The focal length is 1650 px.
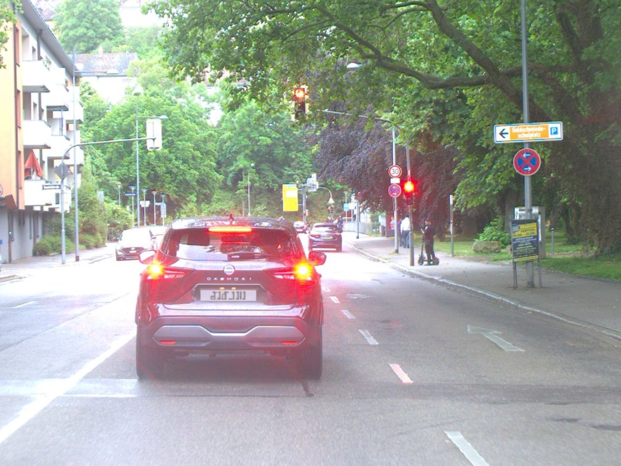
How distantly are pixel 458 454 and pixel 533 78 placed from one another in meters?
40.3

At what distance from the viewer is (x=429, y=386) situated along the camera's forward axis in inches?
625

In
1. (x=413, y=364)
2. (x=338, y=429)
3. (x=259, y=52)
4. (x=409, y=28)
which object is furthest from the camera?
(x=409, y=28)

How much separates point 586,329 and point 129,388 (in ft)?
33.7

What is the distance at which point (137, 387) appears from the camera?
603 inches

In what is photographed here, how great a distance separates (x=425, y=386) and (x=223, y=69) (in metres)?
32.3

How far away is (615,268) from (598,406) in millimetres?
26639

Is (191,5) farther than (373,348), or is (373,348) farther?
(191,5)

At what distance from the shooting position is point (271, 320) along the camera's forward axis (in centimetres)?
1511

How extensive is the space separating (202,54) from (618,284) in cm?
1582

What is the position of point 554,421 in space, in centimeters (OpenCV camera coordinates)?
(197, 151, 1331)

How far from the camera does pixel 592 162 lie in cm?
4665

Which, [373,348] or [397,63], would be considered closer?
[373,348]

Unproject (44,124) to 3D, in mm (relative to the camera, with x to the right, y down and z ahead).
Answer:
(-12388, -5032, 76578)

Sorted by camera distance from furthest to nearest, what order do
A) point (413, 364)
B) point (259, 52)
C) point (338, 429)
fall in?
point (259, 52), point (413, 364), point (338, 429)

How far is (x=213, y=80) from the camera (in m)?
47.3

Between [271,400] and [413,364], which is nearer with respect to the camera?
[271,400]

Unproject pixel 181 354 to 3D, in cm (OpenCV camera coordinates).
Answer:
(-119, 111, 1522)

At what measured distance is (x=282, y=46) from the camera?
4848 cm

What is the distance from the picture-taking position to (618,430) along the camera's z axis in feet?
42.5

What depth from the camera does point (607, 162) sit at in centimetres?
4688

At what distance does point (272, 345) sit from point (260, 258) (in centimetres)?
80

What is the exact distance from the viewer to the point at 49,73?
251 feet
